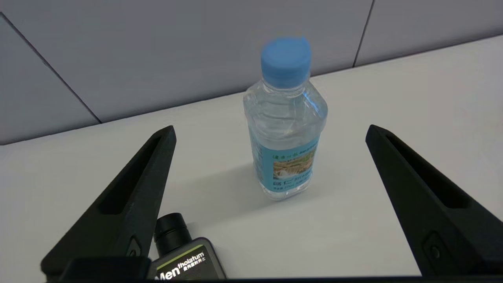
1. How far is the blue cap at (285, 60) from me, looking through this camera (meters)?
roughly 0.154 meters
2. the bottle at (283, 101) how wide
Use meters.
roughly 0.060 meters
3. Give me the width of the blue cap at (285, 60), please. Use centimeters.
roughly 3.0 centimeters
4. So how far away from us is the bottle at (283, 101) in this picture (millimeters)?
roughly 172 millimeters
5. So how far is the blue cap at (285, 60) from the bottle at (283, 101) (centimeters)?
roughly 2.9 centimeters
